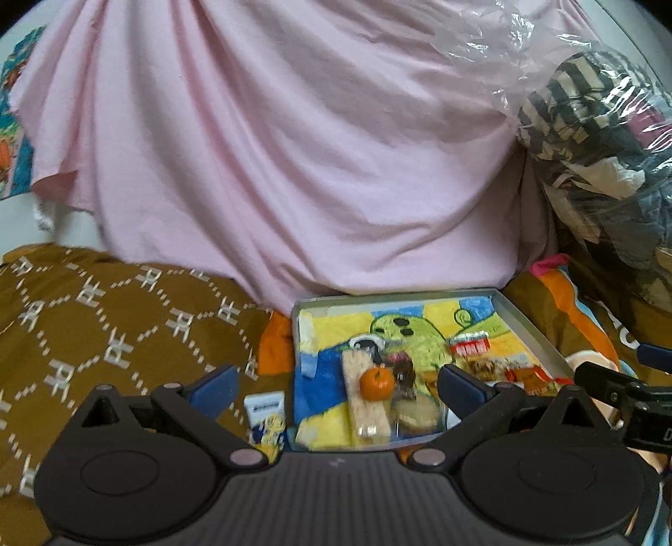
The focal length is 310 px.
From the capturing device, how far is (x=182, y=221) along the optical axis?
379 millimetres

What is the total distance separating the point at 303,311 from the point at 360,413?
200mm

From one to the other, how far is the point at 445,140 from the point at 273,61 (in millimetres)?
311

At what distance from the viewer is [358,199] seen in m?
0.440

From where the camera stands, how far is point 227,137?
14.59 inches

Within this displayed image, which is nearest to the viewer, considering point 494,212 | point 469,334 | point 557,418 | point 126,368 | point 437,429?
point 557,418

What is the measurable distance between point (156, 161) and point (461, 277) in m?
0.506

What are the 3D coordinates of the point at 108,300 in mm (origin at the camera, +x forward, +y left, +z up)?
(259, 237, -9)

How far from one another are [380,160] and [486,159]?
0.673ft

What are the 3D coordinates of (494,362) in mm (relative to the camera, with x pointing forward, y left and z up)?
(378, -214, -97)

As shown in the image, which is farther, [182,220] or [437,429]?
[182,220]

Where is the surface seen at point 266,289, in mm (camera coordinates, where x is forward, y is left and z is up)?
(423, 98, 2)

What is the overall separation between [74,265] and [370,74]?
0.475 metres

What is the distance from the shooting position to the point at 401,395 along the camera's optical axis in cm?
31.4

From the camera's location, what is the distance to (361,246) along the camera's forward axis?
459 millimetres

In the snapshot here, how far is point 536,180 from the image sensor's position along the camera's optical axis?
513 mm

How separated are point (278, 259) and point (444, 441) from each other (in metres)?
0.383

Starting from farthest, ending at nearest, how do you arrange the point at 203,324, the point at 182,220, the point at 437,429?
the point at 182,220 → the point at 203,324 → the point at 437,429

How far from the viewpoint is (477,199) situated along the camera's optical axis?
0.486 meters

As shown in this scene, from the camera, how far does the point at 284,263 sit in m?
0.427

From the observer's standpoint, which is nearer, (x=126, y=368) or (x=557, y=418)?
(x=557, y=418)

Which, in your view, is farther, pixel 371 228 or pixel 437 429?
pixel 371 228

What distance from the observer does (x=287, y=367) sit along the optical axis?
14.76 inches
